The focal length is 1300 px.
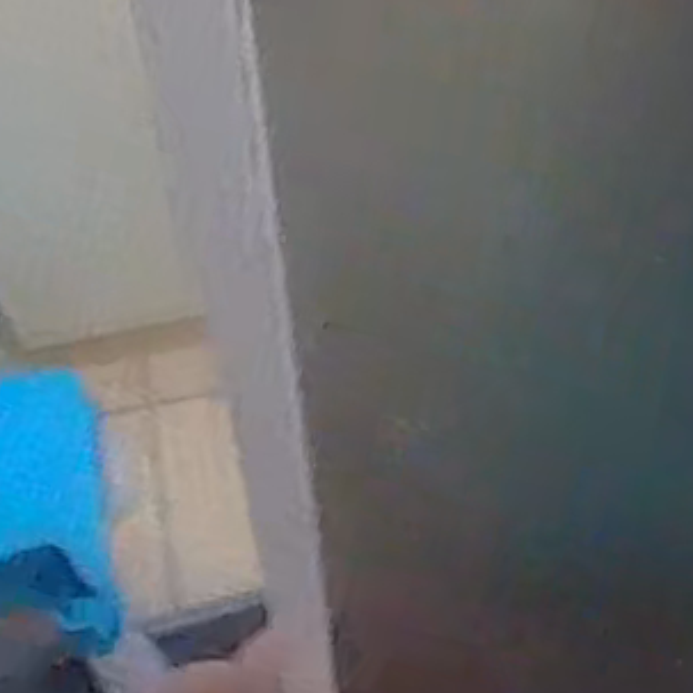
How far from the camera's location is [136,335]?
1336 mm

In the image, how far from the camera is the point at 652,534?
72.7cm

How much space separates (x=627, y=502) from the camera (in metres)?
0.71

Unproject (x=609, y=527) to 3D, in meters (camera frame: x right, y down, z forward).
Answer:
(0.149, 0.102, 0.724)

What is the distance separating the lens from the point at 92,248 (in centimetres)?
118.5

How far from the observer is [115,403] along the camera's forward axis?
142.4 cm

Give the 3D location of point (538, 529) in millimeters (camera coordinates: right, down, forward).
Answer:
(109, 103, 728)

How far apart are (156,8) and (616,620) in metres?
0.54

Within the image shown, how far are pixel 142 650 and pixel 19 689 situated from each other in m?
0.12

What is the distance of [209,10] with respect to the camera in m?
0.40

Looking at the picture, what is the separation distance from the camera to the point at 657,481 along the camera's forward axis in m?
0.69

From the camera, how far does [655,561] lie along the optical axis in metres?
0.75

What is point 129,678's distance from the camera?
1284 mm

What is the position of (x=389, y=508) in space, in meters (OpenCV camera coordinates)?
(0.024, 0.088, 0.704)
